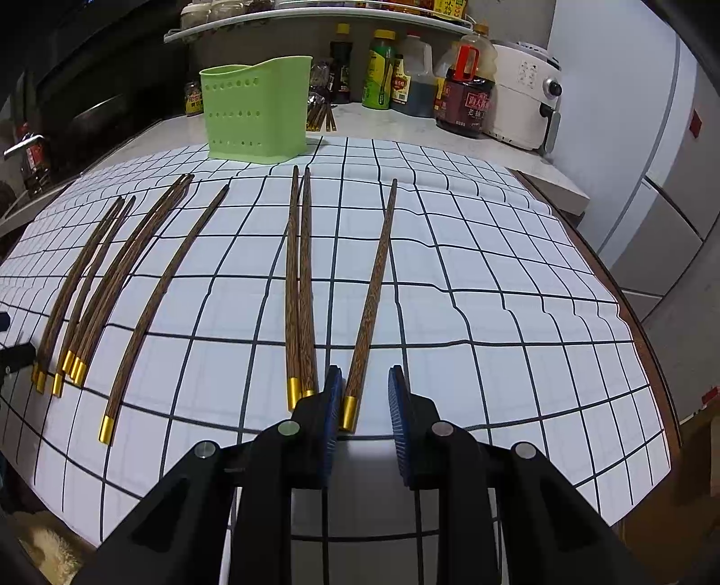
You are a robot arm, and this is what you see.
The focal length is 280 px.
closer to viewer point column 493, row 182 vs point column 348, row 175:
point column 348, row 175
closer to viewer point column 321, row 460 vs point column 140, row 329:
point column 321, row 460
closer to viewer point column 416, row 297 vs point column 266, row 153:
point column 416, row 297
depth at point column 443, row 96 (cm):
47.4
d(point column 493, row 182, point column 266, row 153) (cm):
30.7
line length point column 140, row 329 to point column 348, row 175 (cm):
24.6
